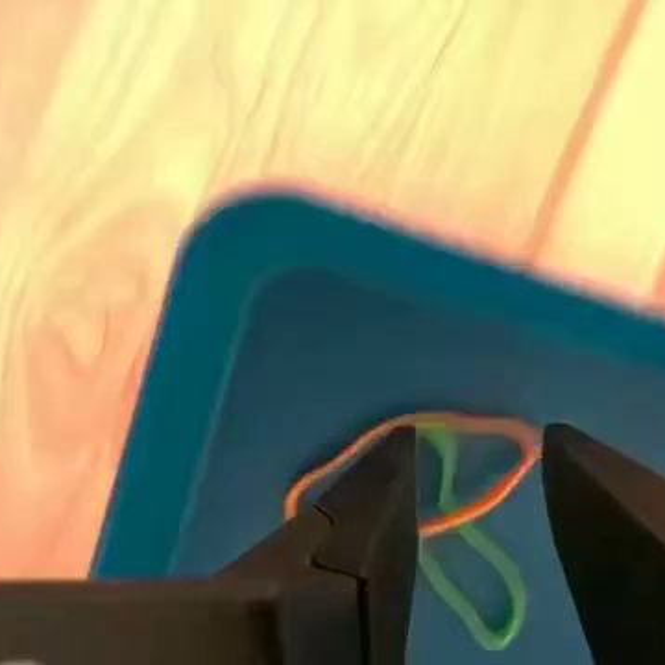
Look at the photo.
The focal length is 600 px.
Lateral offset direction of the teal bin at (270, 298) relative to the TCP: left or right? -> Hmm, left.
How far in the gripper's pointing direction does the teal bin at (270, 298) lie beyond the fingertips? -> 7.2 cm more.
